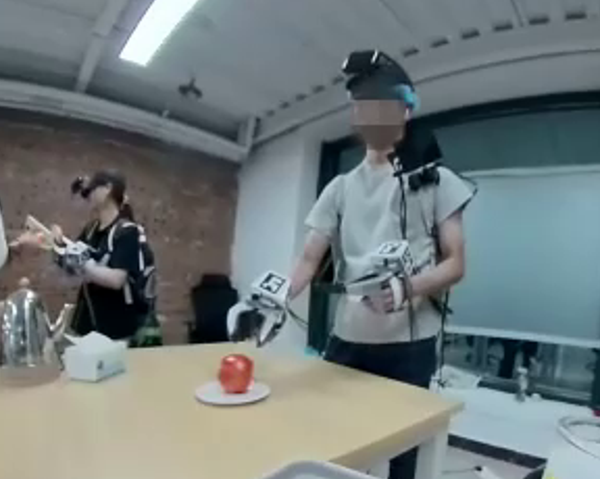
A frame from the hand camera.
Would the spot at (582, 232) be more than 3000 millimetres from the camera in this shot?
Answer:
No.
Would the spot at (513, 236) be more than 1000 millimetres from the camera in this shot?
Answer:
Yes.
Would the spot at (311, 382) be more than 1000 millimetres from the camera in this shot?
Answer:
No.
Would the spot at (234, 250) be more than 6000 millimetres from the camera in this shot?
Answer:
No.
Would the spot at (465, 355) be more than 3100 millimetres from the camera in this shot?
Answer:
No.
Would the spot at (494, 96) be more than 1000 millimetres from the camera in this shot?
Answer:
Yes.
